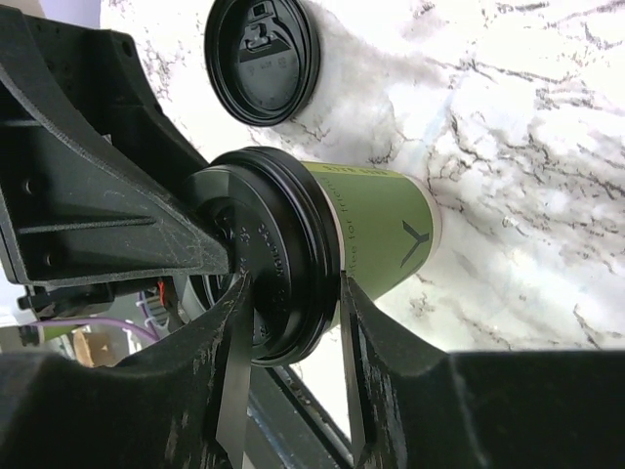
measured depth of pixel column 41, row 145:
14.1 cm.
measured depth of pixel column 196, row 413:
7.0 cm.
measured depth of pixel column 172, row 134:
19.5 cm.
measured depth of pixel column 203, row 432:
7.5 cm.
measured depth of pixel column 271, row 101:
28.1 cm.
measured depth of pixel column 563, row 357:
3.4 cm.
